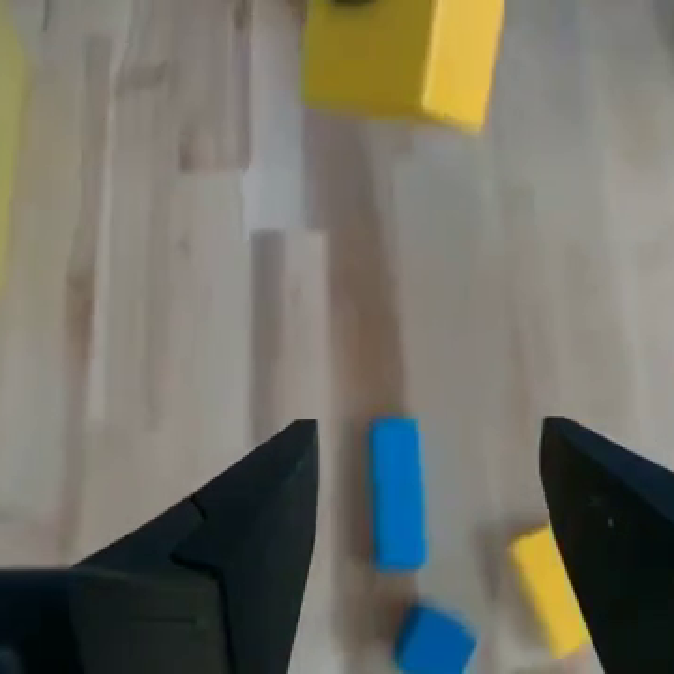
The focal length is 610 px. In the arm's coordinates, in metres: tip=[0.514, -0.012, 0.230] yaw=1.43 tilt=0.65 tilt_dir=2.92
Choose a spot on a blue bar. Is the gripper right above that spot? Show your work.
Blue bar: pixel (397, 491)
Where the gripper would land: (375, 492)
Gap right in the image ≈ 0.011 m
Gap up in the image ≈ 0.001 m
Image right, in the arm's axes = (cos(yaw), sin(yaw)) = (cos(1.43), sin(1.43)) = (0.140, 0.990)
Image up, in the arm's axes = (-sin(yaw), cos(yaw)) = (-0.990, 0.140)
Move = gap right × image right + gap up × image up = 0.011 × (0.140, 0.990) + 0.001 × (-0.990, 0.140) = (0.001, 0.011) m
New position = tip + move = (0.514, -0.012) + (0.001, 0.011) = (0.515, -0.001) m
Distance to move = √(0.001² + 0.011²) = 0.011 m
Lined up (within 0.02 m)? 0.011 < 0.02, so yes
